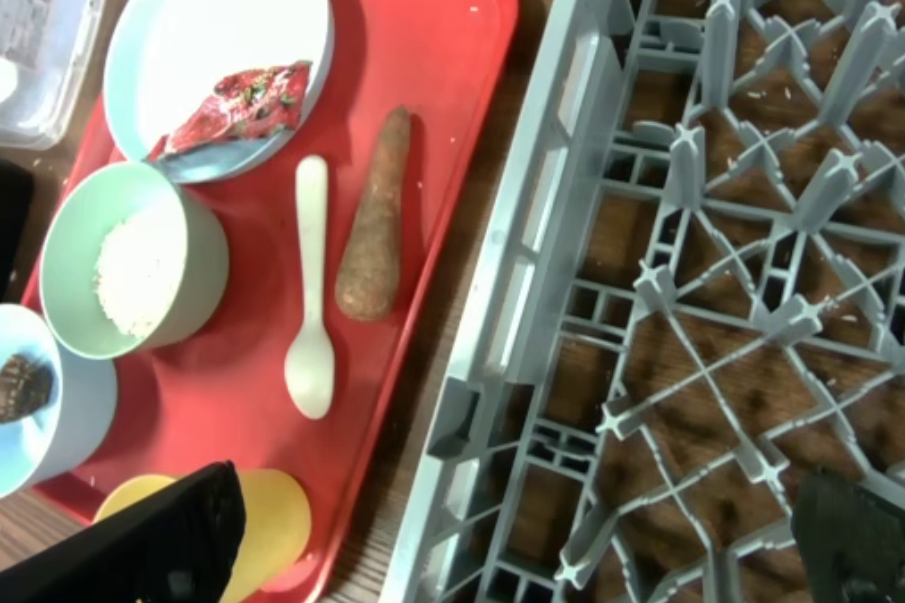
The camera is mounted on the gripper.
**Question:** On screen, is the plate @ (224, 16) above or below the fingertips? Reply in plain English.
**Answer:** In the photo, the plate @ (224, 16) is above the fingertips.

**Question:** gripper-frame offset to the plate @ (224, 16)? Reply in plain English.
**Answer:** The TCP reaches the plate @ (224, 16) after a tool-frame translation of 8.2 inches left, 2.8 inches up and 14.5 inches forward.

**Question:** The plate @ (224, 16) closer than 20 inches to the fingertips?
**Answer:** yes

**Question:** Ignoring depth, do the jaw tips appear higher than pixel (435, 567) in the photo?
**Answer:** Yes.

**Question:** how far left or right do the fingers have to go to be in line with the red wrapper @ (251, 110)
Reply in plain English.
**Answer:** The left/right gap between the gripper fingers and the red wrapper @ (251, 110) measures 6.5 inches left.

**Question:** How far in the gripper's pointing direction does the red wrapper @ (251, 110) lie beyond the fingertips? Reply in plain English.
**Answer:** Counting only the direction the gripper points, the red wrapper @ (251, 110) is ahead of the jaw tips by 11.5 inches.

